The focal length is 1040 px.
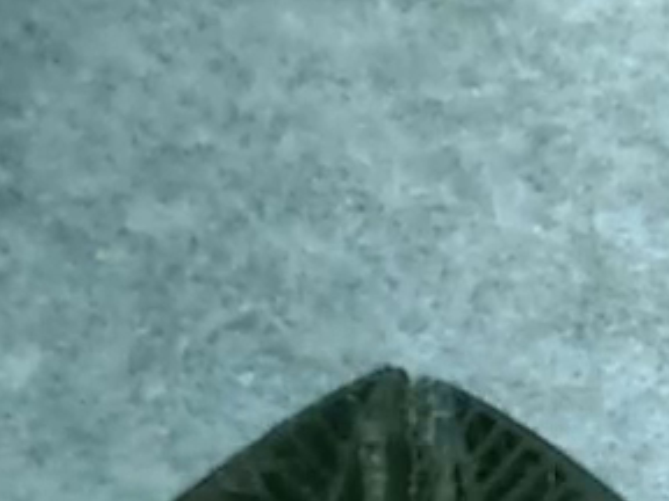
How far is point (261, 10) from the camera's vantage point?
116 millimetres

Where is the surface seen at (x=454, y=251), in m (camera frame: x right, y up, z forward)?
(0.013, 0.000, 0.118)

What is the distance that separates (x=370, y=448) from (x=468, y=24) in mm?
47

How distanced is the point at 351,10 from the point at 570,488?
0.056 metres

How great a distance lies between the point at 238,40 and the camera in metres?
0.117

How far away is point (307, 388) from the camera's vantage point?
120mm

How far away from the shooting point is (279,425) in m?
0.109

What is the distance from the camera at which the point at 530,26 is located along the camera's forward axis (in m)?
0.114

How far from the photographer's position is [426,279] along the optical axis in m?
0.118

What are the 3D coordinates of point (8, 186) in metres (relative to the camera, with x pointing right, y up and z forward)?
(-0.035, 0.007, 0.120)

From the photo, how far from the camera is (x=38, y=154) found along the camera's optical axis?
0.120m

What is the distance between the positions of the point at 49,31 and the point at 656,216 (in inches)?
2.75

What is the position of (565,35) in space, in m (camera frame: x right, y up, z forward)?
(0.026, 0.024, 0.114)

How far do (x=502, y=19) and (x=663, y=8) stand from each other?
1.8 cm

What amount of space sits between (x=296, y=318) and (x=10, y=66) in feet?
0.135

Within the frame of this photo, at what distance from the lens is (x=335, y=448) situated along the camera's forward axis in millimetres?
107

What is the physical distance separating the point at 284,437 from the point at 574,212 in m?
0.040

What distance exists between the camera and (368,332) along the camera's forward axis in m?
0.119
